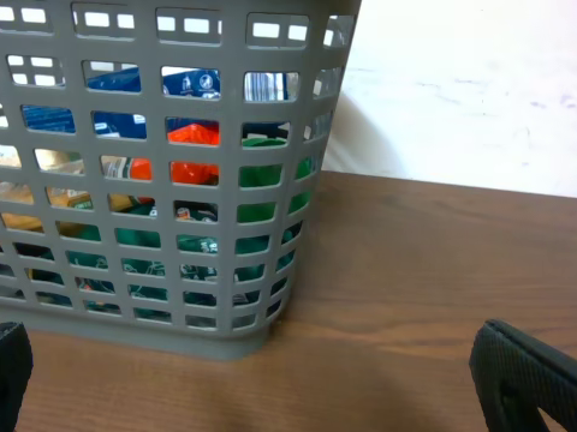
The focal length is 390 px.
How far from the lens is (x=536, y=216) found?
55.9 cm

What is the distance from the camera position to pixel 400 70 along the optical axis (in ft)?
1.821

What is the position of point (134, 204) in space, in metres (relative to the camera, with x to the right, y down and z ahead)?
(-0.094, -0.007, 0.231)

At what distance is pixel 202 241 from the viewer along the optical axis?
0.856 ft

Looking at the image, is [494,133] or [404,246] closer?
[404,246]

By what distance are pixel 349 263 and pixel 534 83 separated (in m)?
0.375

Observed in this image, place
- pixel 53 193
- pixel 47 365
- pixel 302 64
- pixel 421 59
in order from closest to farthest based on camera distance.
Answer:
pixel 302 64, pixel 53 193, pixel 47 365, pixel 421 59

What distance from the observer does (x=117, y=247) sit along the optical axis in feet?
0.750

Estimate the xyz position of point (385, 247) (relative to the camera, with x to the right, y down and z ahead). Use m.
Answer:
(0.110, 0.036, 0.458)

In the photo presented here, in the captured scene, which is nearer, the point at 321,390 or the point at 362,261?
the point at 321,390

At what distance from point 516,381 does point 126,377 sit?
268 millimetres

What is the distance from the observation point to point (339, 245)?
45.4 cm

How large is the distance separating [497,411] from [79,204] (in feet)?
0.765

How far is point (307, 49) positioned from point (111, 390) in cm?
25.6

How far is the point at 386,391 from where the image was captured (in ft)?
0.956

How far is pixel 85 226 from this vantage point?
0.790 feet

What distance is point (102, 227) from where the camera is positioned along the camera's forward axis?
0.720ft

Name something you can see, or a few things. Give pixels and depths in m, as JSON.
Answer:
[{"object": "white wall", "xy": [503, 83], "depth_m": 0.554}]
